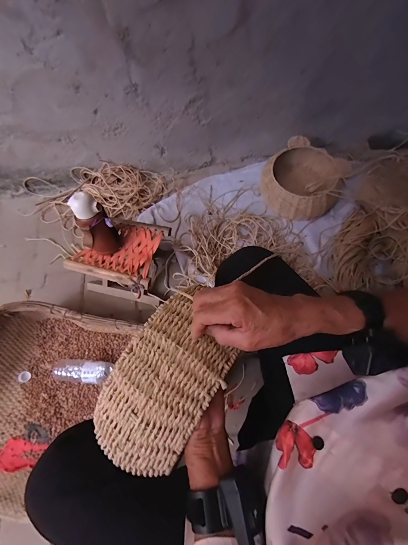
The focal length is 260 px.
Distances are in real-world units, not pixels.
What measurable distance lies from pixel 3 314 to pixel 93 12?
88.9 cm

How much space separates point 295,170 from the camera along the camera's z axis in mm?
1202

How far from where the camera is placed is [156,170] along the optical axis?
3.887 ft

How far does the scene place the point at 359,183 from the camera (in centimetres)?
94.8

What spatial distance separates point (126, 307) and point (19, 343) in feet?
1.155

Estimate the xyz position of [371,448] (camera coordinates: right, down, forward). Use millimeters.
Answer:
(161, 168, 245)

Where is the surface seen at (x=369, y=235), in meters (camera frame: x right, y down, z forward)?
(0.577, -0.128, 0.893)

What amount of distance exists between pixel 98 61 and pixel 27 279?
802 mm

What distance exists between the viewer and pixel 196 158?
1196mm

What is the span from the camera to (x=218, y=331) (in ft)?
0.971

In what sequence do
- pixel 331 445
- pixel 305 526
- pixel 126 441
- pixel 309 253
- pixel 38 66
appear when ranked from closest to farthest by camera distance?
1. pixel 305 526
2. pixel 331 445
3. pixel 126 441
4. pixel 38 66
5. pixel 309 253

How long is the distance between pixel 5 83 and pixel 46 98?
0.108 m

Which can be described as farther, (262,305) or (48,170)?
(48,170)

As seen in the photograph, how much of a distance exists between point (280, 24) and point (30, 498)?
1.210 meters

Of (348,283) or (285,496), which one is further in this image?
(348,283)

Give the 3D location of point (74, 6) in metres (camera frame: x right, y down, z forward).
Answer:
(-0.336, -0.687, 0.664)

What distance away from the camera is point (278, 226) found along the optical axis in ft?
3.615

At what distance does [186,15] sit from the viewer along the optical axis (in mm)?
723

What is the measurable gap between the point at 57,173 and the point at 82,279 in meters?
0.504

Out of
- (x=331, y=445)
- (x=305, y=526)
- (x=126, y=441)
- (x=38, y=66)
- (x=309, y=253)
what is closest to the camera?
(x=305, y=526)

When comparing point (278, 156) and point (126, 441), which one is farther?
point (278, 156)

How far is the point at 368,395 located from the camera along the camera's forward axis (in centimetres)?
28.2

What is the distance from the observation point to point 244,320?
0.876ft
